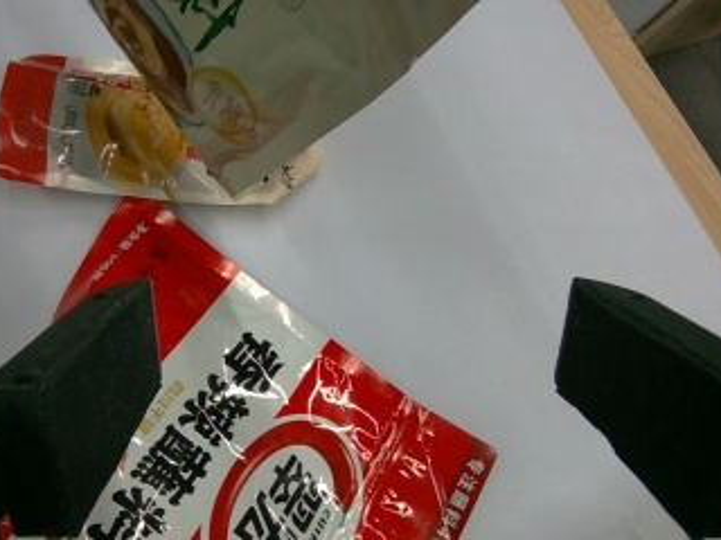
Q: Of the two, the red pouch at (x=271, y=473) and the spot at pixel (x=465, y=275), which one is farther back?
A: The spot at pixel (x=465, y=275)
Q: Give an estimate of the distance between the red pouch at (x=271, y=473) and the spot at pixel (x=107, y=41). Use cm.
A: 25.1 cm
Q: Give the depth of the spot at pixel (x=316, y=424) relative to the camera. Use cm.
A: 23.6 cm
